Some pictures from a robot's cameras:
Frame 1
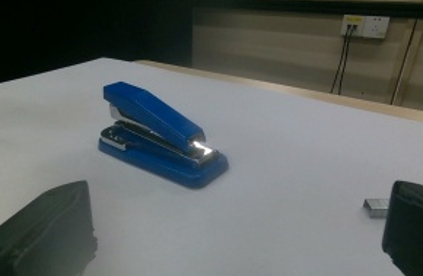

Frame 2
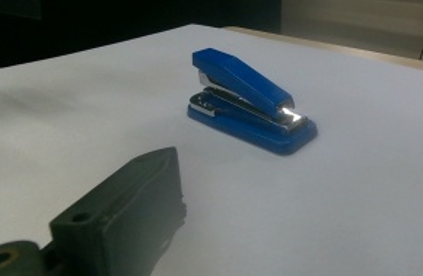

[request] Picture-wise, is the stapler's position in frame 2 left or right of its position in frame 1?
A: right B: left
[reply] A
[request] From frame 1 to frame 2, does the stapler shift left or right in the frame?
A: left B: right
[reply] B
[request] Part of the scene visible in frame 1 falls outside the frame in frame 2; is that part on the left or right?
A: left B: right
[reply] B
